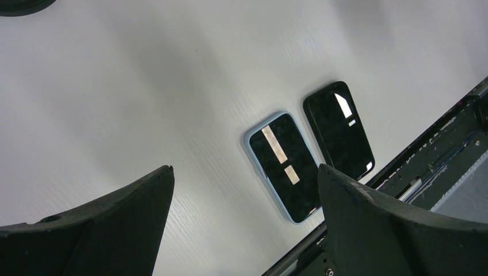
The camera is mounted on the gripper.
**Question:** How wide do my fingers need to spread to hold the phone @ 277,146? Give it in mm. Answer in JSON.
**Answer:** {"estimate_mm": 75}

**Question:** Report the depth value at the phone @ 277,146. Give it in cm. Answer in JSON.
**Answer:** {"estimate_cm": 32.3}

